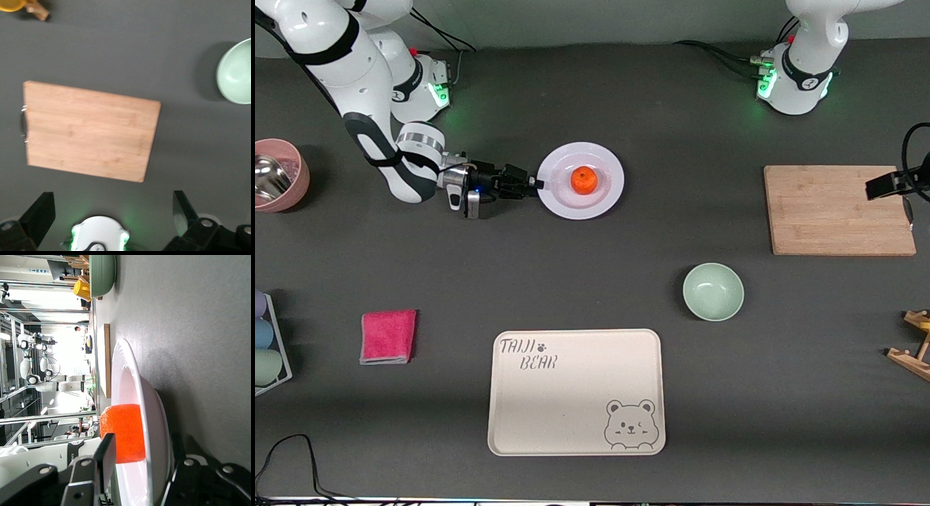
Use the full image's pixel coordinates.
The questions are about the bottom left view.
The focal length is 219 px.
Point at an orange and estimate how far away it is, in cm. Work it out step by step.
Pixel: (125, 432)
Endpoints: (118, 404), (125, 463)
Apparent size = sqrt((125 - 118)**2 + (463 - 404)**2) = 59 px
Real size ~ 5.6 cm
Depth = focal length * real size / apparent size = 219 * 5.6 / 59 = 20.8 cm
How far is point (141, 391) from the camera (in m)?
0.168
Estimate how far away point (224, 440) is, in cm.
12.2
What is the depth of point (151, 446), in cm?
14.8
